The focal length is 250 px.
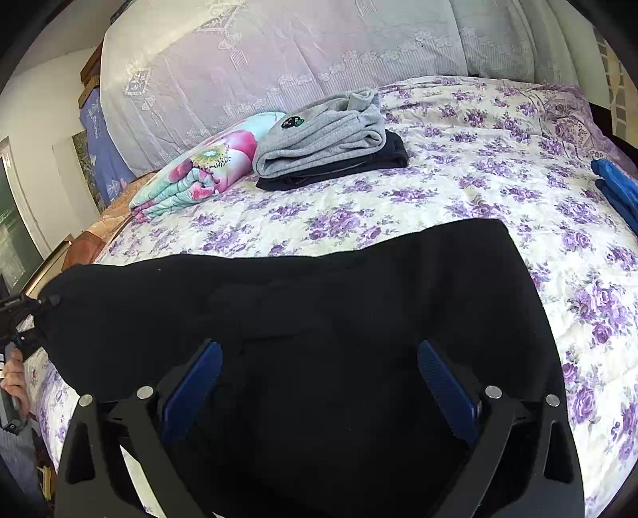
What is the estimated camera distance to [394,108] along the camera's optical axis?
0.509 metres

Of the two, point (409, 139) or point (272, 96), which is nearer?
point (409, 139)

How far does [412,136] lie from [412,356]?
53.2 centimetres

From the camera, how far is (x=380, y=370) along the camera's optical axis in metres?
0.115

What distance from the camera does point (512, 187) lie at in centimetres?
23.8

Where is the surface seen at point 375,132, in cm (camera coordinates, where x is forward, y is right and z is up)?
(33.7, 8.7, 21.9)

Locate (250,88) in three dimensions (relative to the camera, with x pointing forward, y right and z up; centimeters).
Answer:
(63.2, -23.6, 61.8)

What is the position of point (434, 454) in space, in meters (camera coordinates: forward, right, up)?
(0.076, 0.049, -0.080)

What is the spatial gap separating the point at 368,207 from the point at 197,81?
0.876 meters

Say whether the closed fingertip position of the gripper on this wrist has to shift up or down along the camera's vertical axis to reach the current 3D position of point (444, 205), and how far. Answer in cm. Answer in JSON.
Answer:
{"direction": "up", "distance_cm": 11.0}

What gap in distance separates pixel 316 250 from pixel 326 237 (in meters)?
0.023

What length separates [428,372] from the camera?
93 millimetres

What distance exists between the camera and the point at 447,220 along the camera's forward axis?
0.700ft

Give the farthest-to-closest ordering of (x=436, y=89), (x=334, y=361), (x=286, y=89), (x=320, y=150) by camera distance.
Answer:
(x=286, y=89) → (x=436, y=89) → (x=320, y=150) → (x=334, y=361)

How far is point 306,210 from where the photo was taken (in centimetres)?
31.3

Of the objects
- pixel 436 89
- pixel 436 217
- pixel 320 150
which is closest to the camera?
pixel 436 217

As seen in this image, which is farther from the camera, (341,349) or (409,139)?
(409,139)

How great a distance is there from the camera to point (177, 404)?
0.215 ft

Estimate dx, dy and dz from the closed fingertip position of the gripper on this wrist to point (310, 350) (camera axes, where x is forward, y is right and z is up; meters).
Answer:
(0.002, -0.007, -0.007)

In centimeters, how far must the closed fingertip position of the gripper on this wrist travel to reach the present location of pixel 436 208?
19.2

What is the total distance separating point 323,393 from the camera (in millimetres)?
114

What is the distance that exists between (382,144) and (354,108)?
84 millimetres

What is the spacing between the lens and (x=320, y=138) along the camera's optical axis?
1.167ft

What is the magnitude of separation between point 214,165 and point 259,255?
12.02 inches

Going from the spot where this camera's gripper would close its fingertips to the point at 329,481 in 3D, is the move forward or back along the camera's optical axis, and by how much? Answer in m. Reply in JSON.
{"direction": "back", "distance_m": 0.049}

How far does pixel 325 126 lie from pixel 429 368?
14.86 inches

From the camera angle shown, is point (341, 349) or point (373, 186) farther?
point (373, 186)
